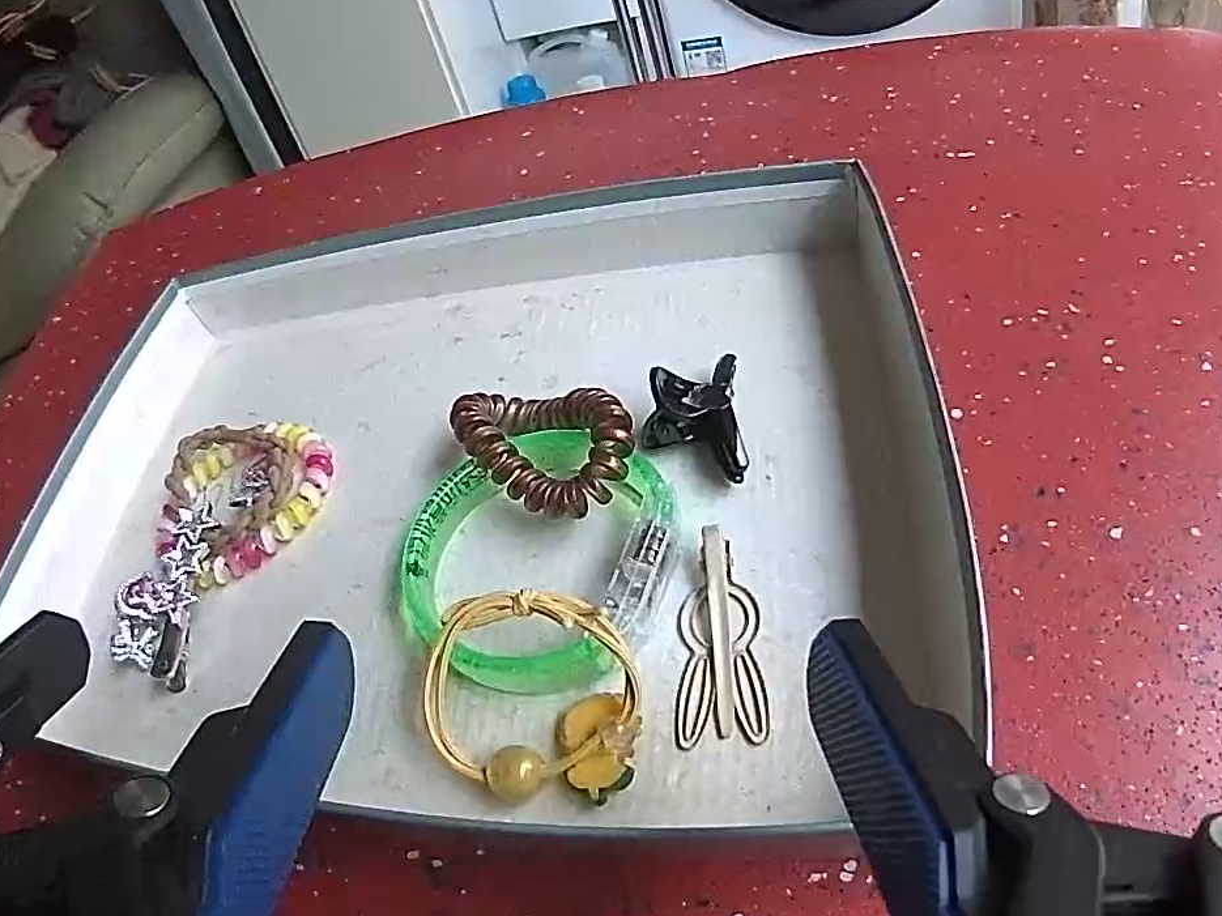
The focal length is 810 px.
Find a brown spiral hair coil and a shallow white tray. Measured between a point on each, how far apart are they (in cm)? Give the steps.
Brown spiral hair coil: at (485, 418), depth ≈ 22.5 cm
Shallow white tray: at (362, 336), depth ≈ 31.0 cm
Offset across the image ≈ 6.8 cm
Depth offset = 31.0 − 22.5 = 8.5 cm
Total distance = √(offset across the image² + depth offset²) = √(6.8² + 8.5²) = 10.9 cm
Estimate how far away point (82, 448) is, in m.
0.269
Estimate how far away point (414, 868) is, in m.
0.170
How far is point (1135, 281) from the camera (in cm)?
23.0
